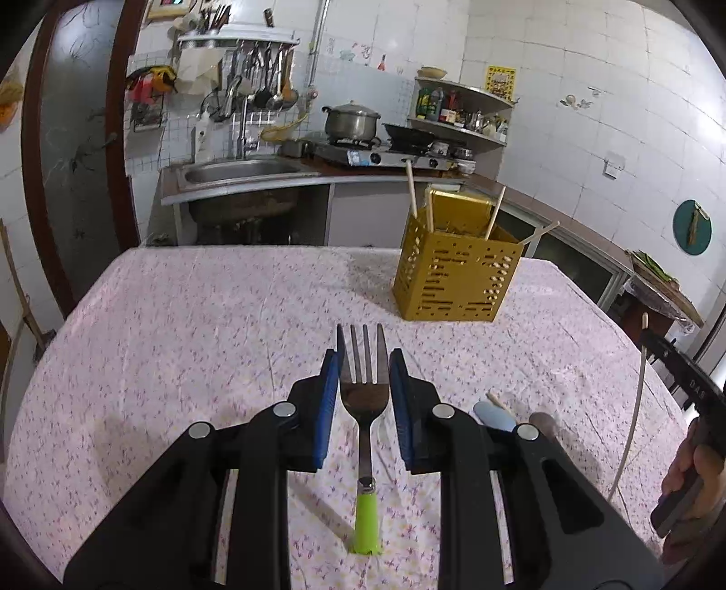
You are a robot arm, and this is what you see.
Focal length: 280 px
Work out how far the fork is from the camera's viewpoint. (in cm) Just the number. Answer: 11
